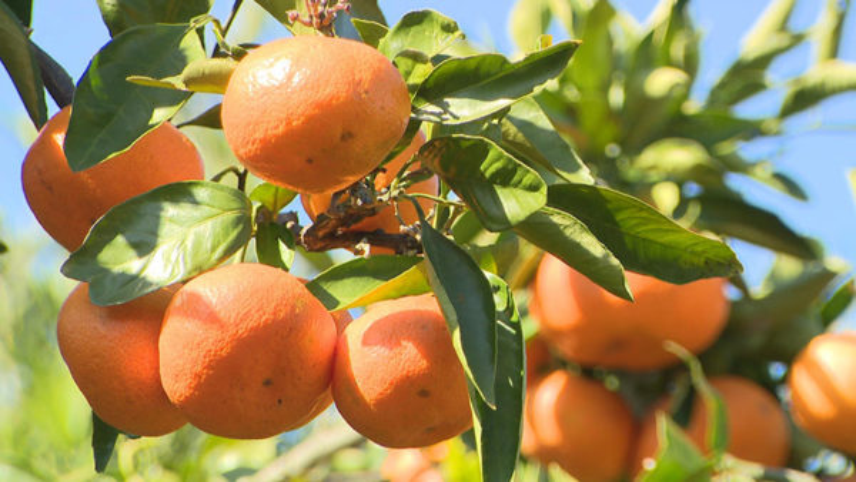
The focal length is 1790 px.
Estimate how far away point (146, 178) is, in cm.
71.0
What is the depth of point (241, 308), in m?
0.659
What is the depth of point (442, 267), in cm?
65.6
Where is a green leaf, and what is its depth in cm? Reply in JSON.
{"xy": [644, 236], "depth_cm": 68.5}
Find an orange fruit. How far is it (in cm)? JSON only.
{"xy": [314, 111], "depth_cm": 63.5}
